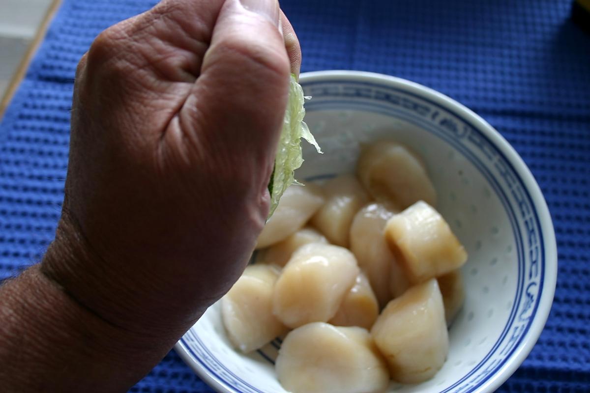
Actual length of the squeezed lime half, please. Roughly is fine.
Answer:
5 centimetres
Of the two, the squeezed lime half and the scallop at column 413, row 334, which is closest to the camera?
Answer:
the squeezed lime half
Confirm or deny: the scallop at column 413, row 334 is wider than 2 centimetres.
Answer:
yes
